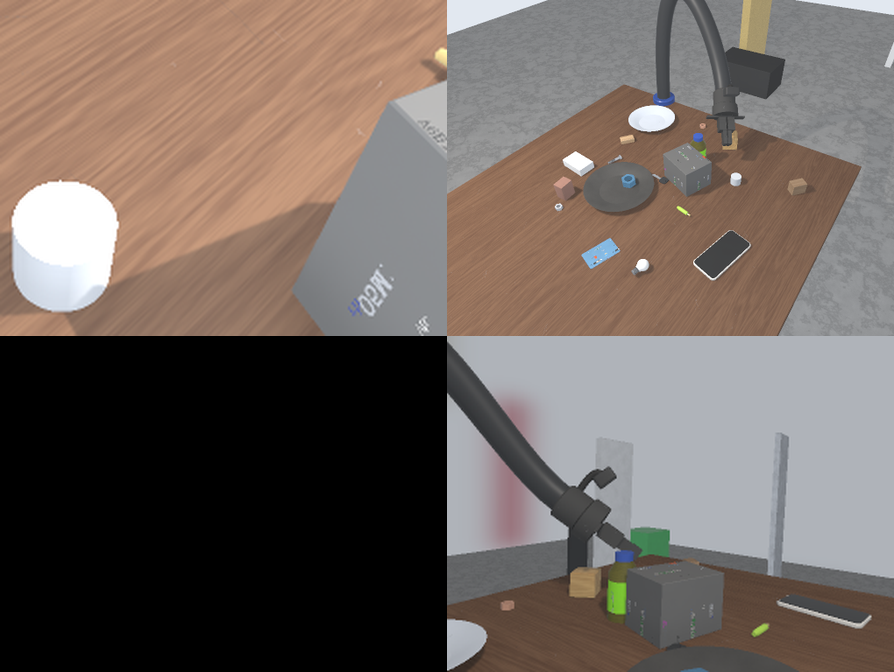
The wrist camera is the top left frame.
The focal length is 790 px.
What is the depth value of the spot at pixel (129, 232)?
[A] 41.4 cm
[B] 26.7 cm
[C] 11.1 cm
[D] 17.2 cm
Answer: [B]
Give the 3D distance separating the cylinder near (64, 245) and the spot at pixel (129, 60).
[A] 11.8 cm
[B] 22.4 cm
[C] 6.2 cm
Answer: [A]
depth of the cylinder near (64, 245)
[A] 22.6 cm
[B] 32.0 cm
[C] 45.3 cm
[D] 16.0 cm
Answer: [A]
Say which is nearer to the lens: the spot at pixel (416, 133) or the spot at pixel (28, 121).
[A] the spot at pixel (416, 133)
[B] the spot at pixel (28, 121)
Answer: [A]
How far does the spot at pixel (354, 327) lie from the point of view of this shot?
[A] 46.4 cm
[B] 89.6 cm
[C] 24.0 cm
[D] 12.5 cm
Answer: [C]
How far off is the spot at pixel (354, 327) from the spot at pixel (347, 38)?
[A] 4.7 cm
[B] 2.5 cm
[C] 8.6 cm
[D] 15.8 cm
Answer: [D]
Checking: how far is the spot at pixel (347, 38) from my camera right now?
[A] 35.8 cm
[B] 67.8 cm
[C] 18.9 cm
[D] 128.4 cm
Answer: [A]
The spot at pixel (129, 60): more than 10 cm from the lens or not?
[A] No
[B] Yes
Answer: [B]
